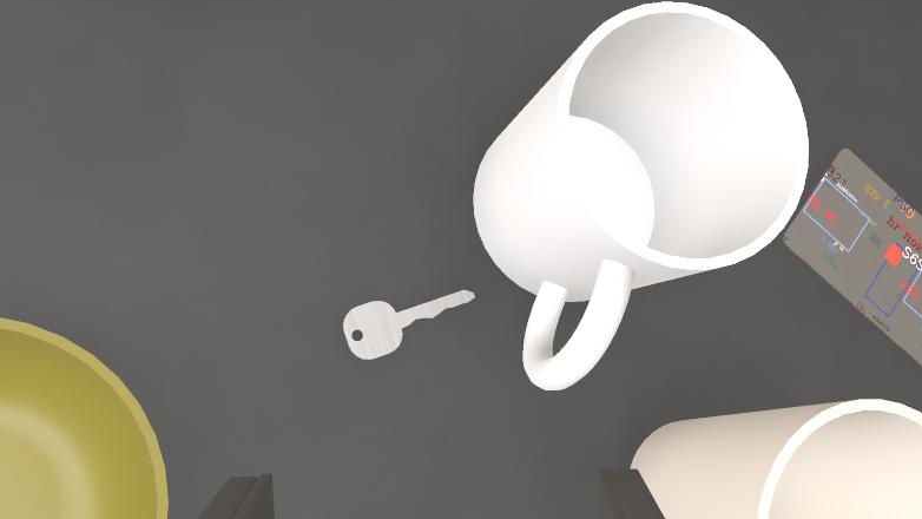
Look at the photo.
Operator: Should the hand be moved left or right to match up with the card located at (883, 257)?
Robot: right
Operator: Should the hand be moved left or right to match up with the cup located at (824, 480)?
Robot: right
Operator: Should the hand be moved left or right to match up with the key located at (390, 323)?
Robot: left
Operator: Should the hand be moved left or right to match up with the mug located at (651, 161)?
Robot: right
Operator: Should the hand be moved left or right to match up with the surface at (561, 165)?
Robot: right
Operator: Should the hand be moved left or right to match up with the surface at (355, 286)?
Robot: left
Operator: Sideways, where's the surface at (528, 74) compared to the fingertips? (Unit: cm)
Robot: 2.8 right
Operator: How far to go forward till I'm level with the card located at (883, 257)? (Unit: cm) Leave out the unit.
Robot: 18.2
